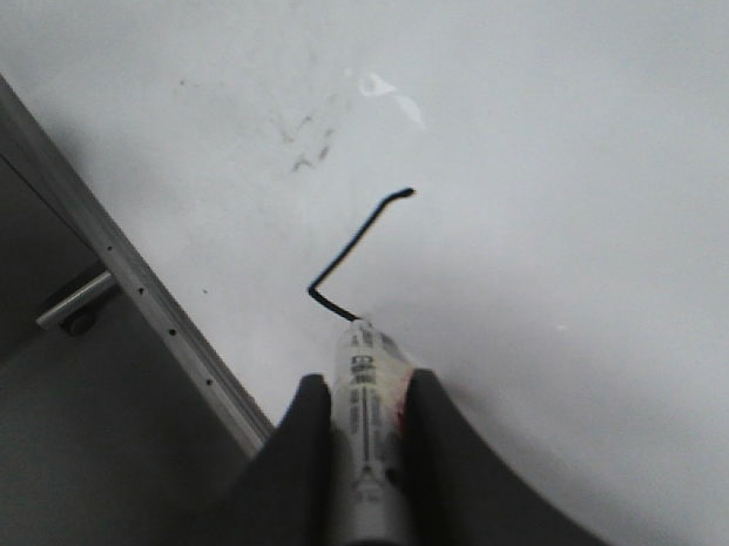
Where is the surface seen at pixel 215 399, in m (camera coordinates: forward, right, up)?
(0.248, -0.064, -0.054)

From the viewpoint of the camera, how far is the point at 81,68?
299 mm

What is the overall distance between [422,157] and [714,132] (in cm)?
8.0

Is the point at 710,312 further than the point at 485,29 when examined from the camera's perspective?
No

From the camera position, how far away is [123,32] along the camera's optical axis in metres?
0.274

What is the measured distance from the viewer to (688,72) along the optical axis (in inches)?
5.39

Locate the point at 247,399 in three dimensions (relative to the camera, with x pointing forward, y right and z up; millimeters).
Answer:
(241, -49, -53)

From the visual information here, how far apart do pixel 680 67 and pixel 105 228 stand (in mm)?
262

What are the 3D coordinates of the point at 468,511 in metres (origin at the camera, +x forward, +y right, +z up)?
(0.069, 0.012, -0.028)

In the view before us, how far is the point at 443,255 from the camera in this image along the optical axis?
0.595 ft

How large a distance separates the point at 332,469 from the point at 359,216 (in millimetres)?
119

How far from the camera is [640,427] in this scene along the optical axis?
151 mm

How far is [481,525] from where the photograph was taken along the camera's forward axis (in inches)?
2.60

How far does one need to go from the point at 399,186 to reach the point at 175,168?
119mm

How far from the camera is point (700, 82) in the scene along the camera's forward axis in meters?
0.136

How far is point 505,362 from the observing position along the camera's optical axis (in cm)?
17.2

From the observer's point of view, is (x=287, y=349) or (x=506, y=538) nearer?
(x=506, y=538)

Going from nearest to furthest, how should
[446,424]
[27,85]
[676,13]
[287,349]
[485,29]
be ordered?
[446,424] < [676,13] < [485,29] < [287,349] < [27,85]

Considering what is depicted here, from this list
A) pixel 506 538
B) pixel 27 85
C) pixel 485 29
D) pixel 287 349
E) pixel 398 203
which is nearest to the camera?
pixel 506 538

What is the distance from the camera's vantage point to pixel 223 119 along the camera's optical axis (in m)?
0.236

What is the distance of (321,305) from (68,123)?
19.6 cm

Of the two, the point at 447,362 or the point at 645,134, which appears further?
the point at 447,362

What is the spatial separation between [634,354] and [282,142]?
14.1 centimetres
